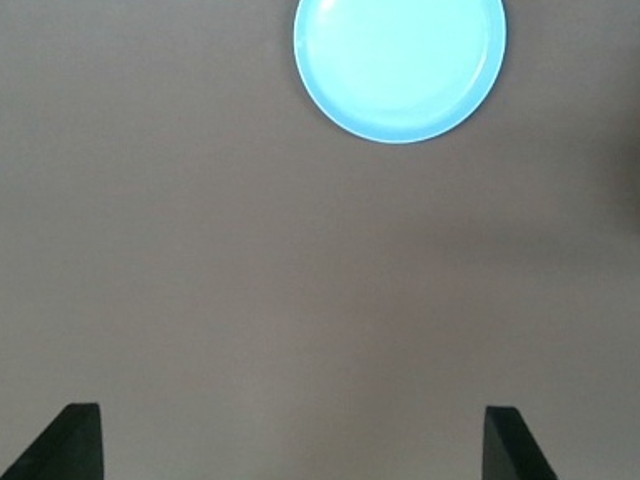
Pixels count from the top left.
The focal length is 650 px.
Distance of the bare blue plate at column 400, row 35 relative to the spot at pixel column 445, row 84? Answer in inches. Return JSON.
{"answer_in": 2.4}

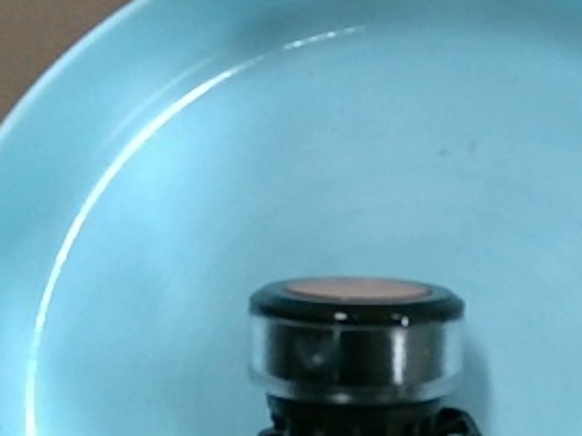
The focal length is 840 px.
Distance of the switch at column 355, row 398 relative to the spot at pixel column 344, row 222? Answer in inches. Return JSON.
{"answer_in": 1.7}

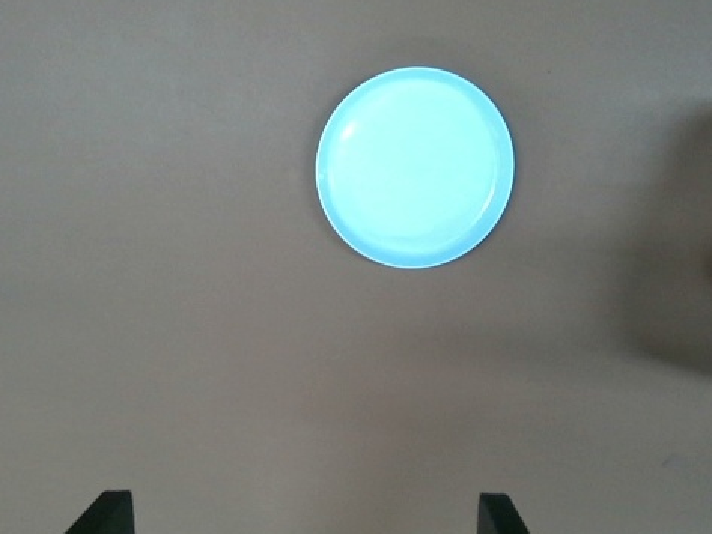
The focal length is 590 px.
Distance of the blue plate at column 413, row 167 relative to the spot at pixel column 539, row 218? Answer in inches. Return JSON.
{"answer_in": 5.3}

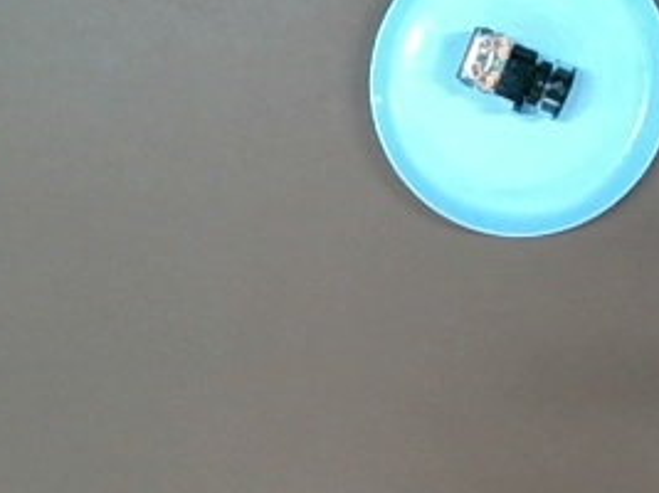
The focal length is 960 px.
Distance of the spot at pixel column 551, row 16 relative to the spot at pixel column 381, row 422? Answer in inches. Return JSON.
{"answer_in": 11.3}

